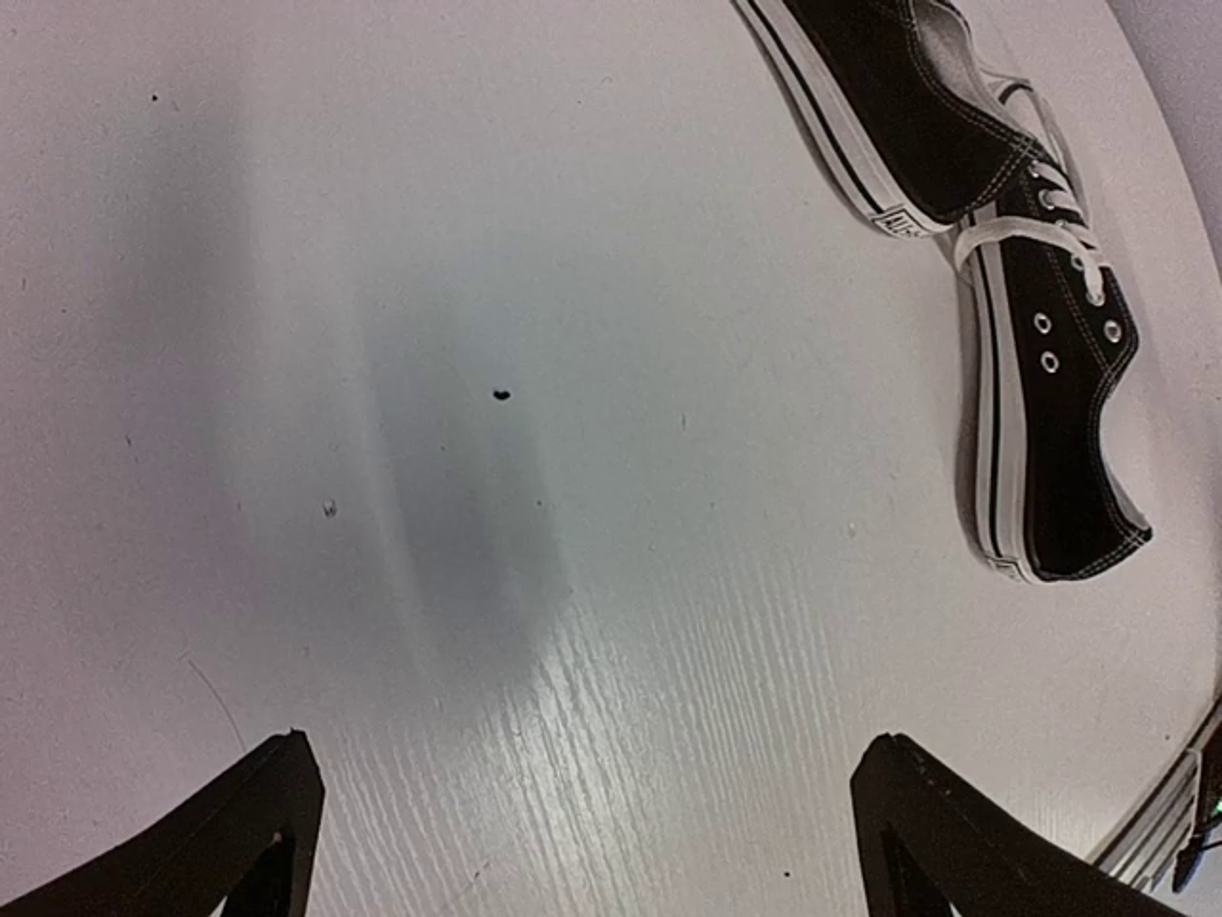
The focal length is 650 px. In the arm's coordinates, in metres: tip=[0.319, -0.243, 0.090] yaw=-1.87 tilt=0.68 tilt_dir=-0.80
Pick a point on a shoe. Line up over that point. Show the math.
Shoe: pixel (884, 94)
Where the gripper would land: (484, 670)
Gap right in the image ≈ 0.135 m
Gap up in the image ≈ 0.200 m
Image right, in the arm's axes = (cos(yaw), sin(yaw)) = (cos(-1.87), sin(-1.87)) = (-0.295, -0.956)
Image up, in the arm's axes = (-sin(yaw), cos(yaw)) = (0.956, -0.295)
Move = gap right × image right + gap up × image up = 0.135 × (-0.295, -0.956) + 0.200 × (0.956, -0.295) = (0.151, -0.188) m
Goal = tip + move = (0.319, -0.243) + (0.151, -0.188) = (0.470, -0.431) m
Distance to move = √(0.151² + (-0.188)²) = 0.241 m
Lined up to begin with (within 0.02 m)? 0.241 ≥ 0.02, so no
